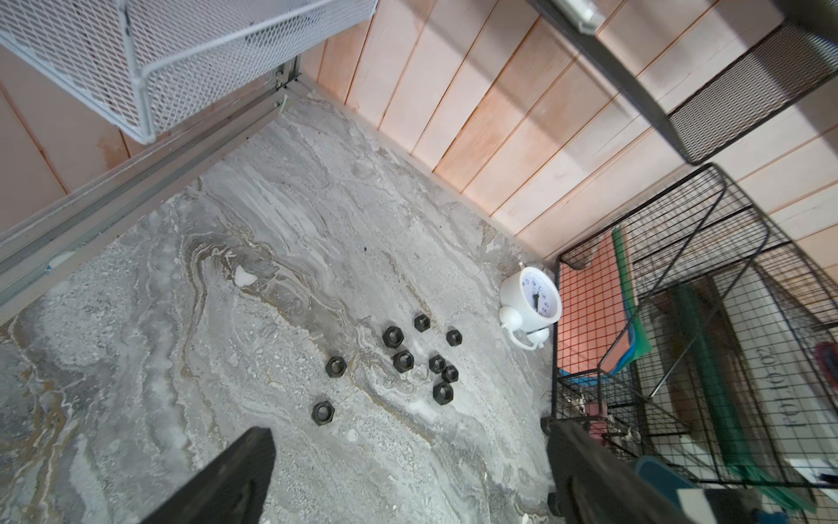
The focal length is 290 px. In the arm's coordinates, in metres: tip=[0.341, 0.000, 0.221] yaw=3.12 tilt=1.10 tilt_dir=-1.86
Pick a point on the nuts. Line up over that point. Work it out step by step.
Nuts: pixel (402, 361)
Where the gripper would land: (299, 454)
Error right in the image ≈ 0.092 m
Error up in the image ≈ 0.084 m
Image right, in the arm's axes = (cos(yaw), sin(yaw)) = (cos(3.12), sin(3.12)) = (-1.000, 0.022)
Image up, in the arm's axes = (-sin(yaw), cos(yaw)) = (-0.022, -1.000)
Move = error right · image right + error up · image up = 0.092 · (-1.000, 0.022) + 0.084 · (-0.022, -1.000) = (-0.094, -0.082) m
New position = tip + move = (0.341, 0.000) + (-0.094, -0.082) = (0.247, -0.082) m
Length of the move = √((-0.094)² + (-0.082)²) = 0.125 m
Lined up before moving (within 0.02 m)? 0.125 ≥ 0.02, so no
